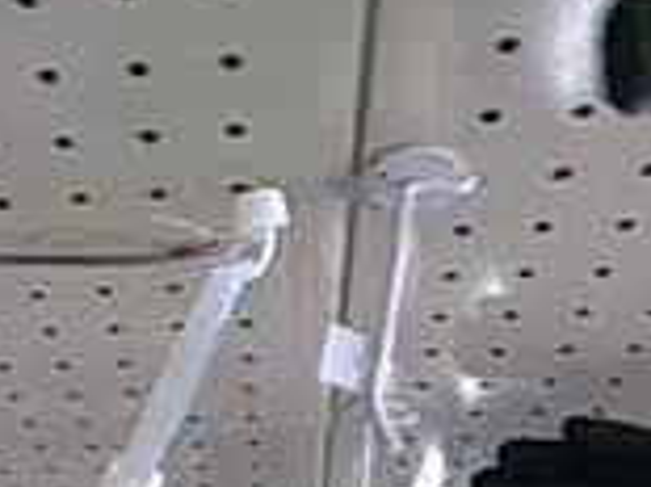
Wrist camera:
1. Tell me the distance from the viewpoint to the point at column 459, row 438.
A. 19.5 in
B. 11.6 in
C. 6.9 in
A. 19.5 in
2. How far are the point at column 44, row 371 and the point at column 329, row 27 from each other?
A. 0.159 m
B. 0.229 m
B. 0.229 m
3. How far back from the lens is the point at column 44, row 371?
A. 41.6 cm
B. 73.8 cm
A. 41.6 cm
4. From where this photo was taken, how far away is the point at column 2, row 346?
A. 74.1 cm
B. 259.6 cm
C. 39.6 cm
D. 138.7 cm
C. 39.6 cm
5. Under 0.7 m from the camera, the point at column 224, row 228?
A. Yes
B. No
A. Yes
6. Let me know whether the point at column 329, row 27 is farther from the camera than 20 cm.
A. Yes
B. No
A. Yes
